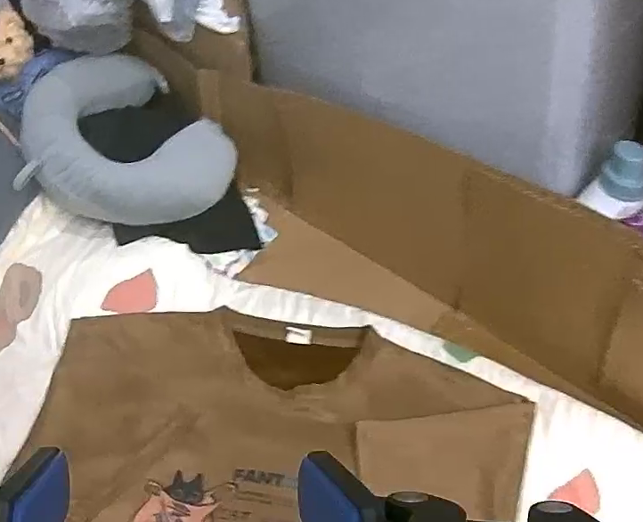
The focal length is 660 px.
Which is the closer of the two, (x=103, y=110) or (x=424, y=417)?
(x=424, y=417)

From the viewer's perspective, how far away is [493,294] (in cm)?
78.2

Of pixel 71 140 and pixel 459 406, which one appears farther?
pixel 71 140

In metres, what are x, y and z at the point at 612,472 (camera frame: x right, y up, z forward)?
(0.326, -0.220, 0.642)

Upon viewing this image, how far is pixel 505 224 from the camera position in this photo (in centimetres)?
71.3

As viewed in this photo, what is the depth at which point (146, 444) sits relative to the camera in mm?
706

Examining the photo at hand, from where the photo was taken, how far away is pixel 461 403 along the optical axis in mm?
719

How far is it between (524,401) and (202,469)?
1.216 ft

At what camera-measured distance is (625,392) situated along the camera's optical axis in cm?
68.7

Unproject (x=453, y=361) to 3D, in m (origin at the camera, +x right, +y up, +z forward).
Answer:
(0.159, -0.116, 0.767)

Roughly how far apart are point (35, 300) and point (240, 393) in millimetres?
319

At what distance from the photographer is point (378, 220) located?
87.1 cm

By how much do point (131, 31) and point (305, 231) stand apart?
399 millimetres

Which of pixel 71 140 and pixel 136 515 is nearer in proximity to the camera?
pixel 136 515

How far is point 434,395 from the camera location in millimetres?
729

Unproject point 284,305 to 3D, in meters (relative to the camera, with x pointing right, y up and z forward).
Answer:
(-0.047, -0.058, 0.845)

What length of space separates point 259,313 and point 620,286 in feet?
1.457

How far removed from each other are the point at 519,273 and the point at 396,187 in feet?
0.616

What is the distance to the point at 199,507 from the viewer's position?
650 mm

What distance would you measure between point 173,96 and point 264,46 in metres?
0.175

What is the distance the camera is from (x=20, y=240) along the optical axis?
86.9cm
